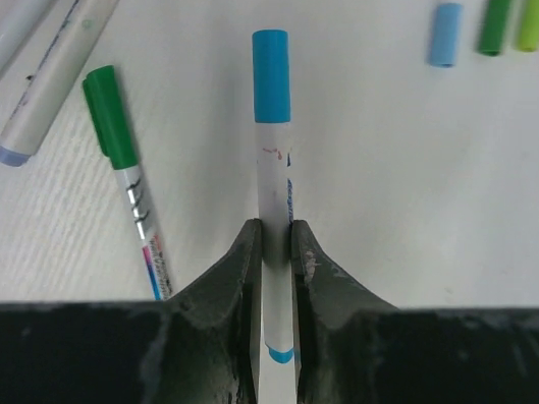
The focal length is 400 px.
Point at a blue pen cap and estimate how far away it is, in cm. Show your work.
Location: (271, 89)
Edge pixels: (270, 29), (272, 122)
Size in the image = sqrt((272 - 270)^2 + (122 - 29)^2) = 93 px
Physical size: about 3.0 cm
Depth = focal length * physical size / size in the image = 400 * 3.0 / 93 = 12.9 cm
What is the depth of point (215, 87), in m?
0.179
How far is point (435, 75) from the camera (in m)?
0.207
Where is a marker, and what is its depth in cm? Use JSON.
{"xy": [29, 124], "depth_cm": 15.2}
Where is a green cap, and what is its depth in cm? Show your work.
Location: (99, 85)
Edge pixels: (96, 70), (121, 168)
Size in the image = sqrt((121 - 96)^2 + (168 - 70)^2) = 101 px
Physical size: about 4.0 cm
Depth = focal length * physical size / size in the image = 400 * 4.0 / 101 = 15.8 cm
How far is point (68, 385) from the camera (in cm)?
3.0
